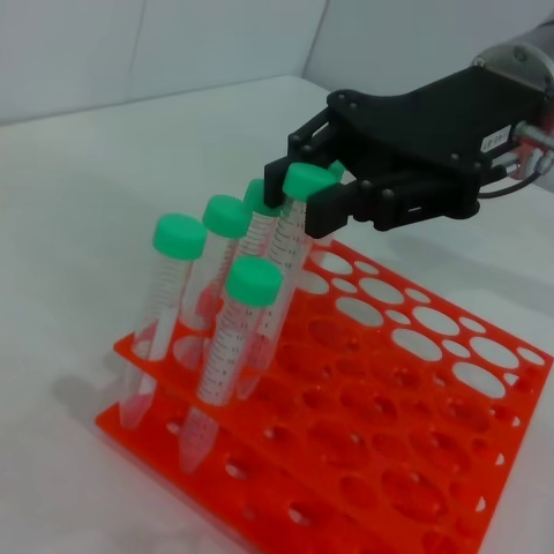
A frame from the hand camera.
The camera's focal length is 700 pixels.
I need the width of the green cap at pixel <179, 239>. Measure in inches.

0.8

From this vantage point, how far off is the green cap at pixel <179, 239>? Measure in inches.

10.9

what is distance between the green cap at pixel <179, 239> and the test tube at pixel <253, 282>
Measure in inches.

1.4

